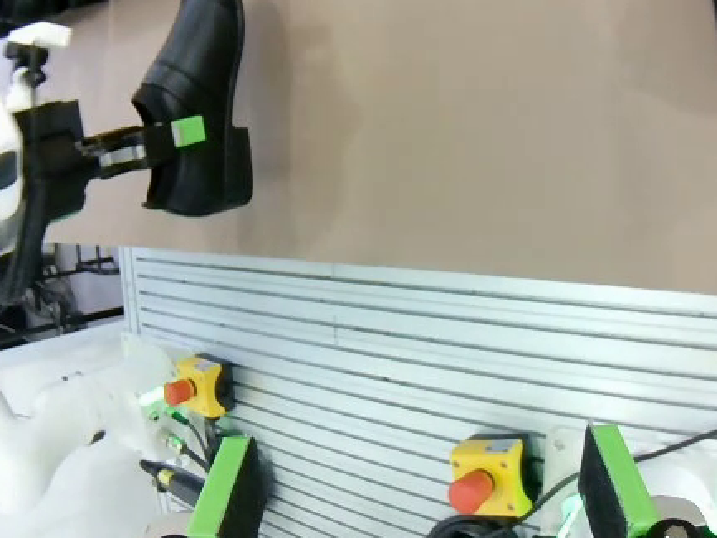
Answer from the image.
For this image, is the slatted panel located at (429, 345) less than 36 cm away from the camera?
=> No
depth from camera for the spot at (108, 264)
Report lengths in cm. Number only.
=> 261.9
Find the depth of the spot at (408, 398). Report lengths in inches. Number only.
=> 28.3
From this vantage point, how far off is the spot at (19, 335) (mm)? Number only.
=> 3184
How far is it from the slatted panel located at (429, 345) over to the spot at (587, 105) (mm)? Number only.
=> 360
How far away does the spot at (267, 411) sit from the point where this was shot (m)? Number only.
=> 0.889
